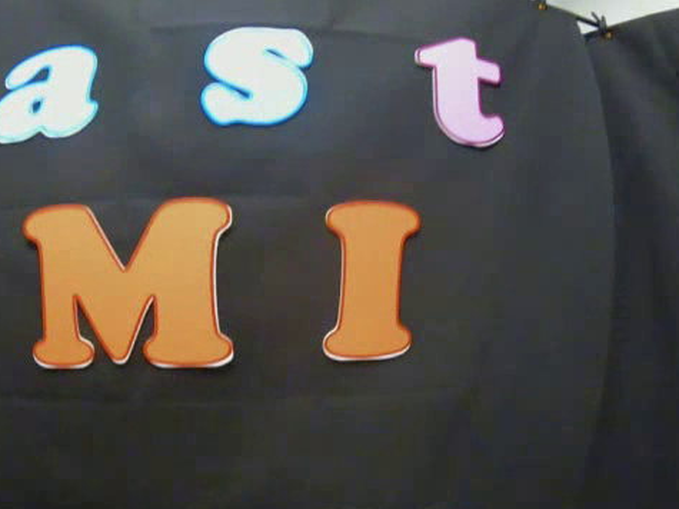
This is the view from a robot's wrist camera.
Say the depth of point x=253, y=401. about 72.7 cm
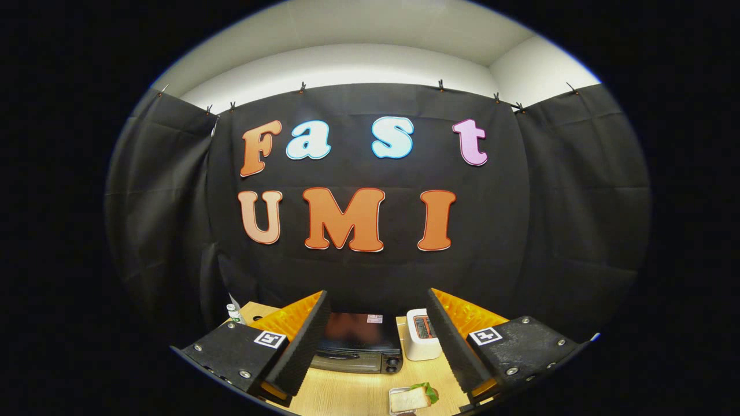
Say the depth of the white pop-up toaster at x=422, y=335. about 45.9 cm
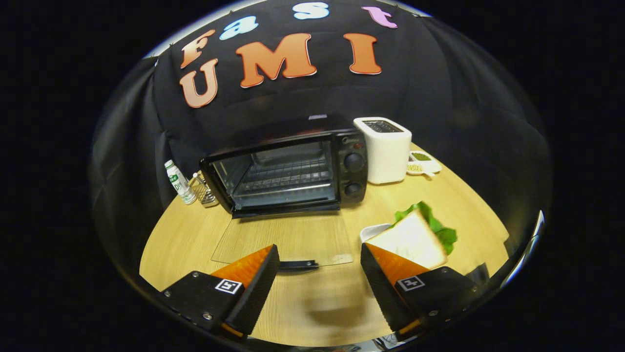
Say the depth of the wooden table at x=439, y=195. about 35.6 cm
